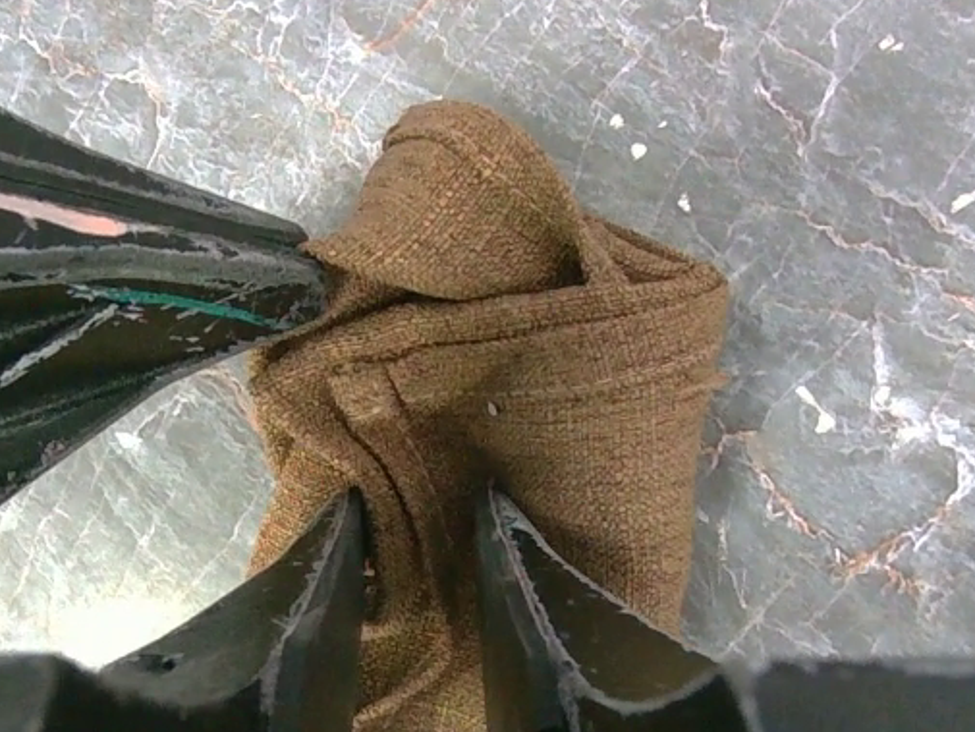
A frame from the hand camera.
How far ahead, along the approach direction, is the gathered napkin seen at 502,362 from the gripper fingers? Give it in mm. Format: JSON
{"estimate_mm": 8}
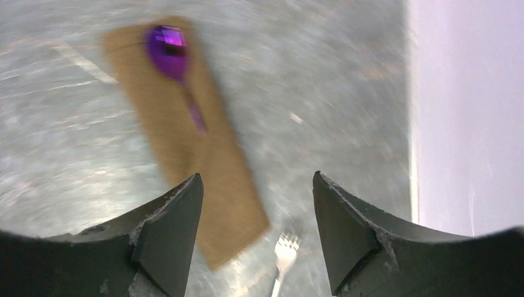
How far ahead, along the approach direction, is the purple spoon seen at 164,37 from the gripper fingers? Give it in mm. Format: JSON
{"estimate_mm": 157}
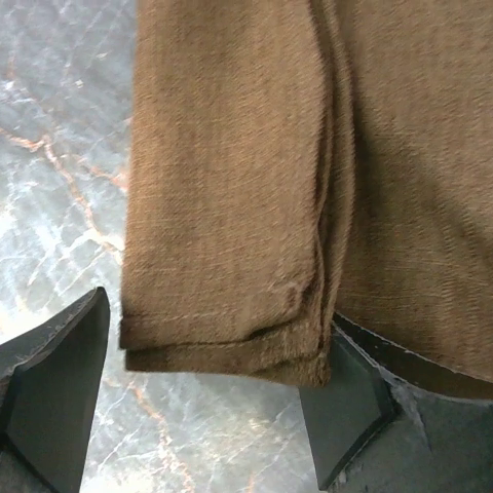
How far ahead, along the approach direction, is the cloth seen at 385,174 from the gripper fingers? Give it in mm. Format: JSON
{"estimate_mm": 23}
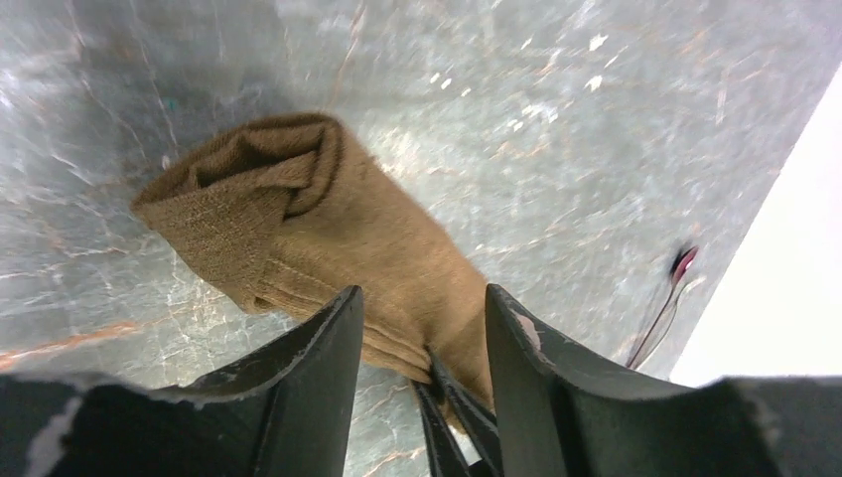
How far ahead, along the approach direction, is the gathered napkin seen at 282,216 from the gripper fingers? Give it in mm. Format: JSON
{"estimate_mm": 21}
